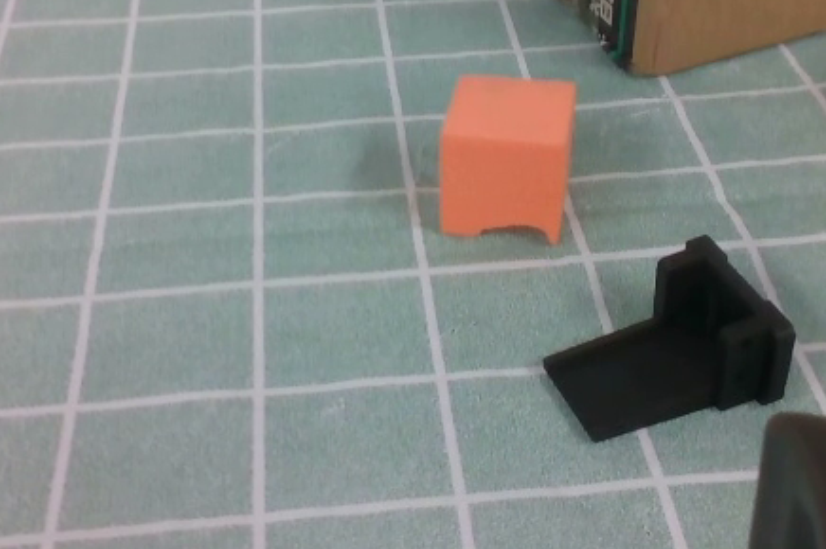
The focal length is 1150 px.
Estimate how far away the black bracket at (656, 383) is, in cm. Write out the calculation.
Real size ~ 5.5 cm
Edge pixels: (591, 439), (759, 295)
Size in the image = sqrt((759 - 591)**2 + (439 - 295)**2) = 221 px
Depth = focal length * real size / size in the image = 1150 * 5.5 / 221 = 28.6 cm
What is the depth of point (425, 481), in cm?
28.0
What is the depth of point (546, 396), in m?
0.299
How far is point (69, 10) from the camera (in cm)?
46.0
